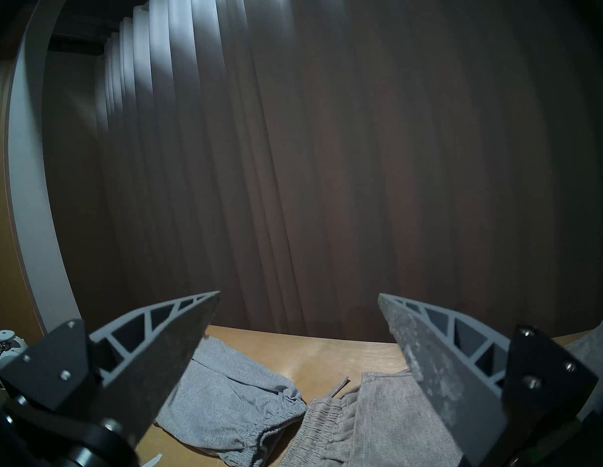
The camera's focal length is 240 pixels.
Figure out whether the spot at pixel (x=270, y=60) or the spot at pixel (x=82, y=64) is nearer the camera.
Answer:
The spot at pixel (x=270, y=60).
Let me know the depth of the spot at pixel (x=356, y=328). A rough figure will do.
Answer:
105 cm.
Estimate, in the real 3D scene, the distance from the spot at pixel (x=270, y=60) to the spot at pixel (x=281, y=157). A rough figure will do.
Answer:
43 cm.
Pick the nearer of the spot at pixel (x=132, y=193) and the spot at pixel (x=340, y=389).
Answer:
The spot at pixel (x=340, y=389).
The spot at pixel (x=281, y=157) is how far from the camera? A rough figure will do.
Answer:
105 cm.
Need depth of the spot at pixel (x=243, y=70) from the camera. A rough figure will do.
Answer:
104 cm.
